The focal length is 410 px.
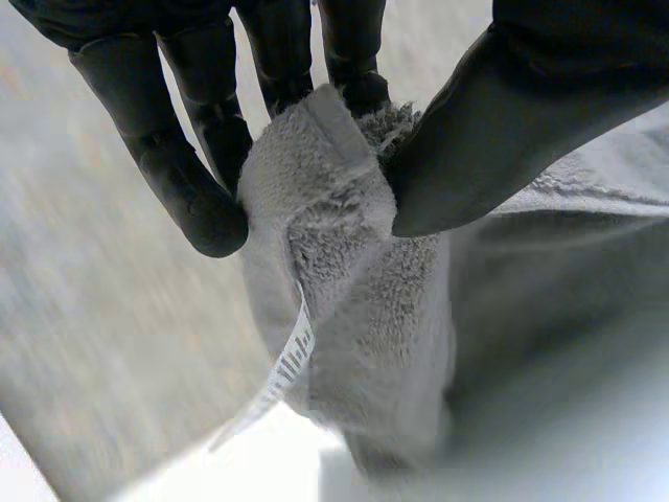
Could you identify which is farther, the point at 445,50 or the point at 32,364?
the point at 445,50

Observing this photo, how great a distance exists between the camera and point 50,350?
563 millimetres

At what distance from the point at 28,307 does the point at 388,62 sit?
652 millimetres

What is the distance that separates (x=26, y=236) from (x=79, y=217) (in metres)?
0.071

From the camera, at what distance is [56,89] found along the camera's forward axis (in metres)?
0.558

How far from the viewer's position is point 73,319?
569mm

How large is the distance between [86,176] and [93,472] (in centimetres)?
41.7

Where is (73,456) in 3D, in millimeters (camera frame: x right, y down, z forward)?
(-366, 283, 569)

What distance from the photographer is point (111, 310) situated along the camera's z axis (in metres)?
0.580

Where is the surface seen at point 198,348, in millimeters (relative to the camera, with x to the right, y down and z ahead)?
(-204, 140, 607)

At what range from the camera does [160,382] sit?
595 millimetres

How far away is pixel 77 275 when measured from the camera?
0.569m

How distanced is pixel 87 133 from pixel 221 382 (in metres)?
0.404

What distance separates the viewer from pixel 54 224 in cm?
56.1

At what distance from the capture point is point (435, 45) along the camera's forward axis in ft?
2.289

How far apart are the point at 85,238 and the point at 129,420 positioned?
26.7cm

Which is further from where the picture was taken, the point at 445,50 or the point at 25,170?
the point at 445,50

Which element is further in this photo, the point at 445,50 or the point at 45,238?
the point at 445,50

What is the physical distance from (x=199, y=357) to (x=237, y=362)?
57 millimetres

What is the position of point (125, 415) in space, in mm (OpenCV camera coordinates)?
(-301, 232, 585)

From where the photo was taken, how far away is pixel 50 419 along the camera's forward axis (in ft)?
1.845
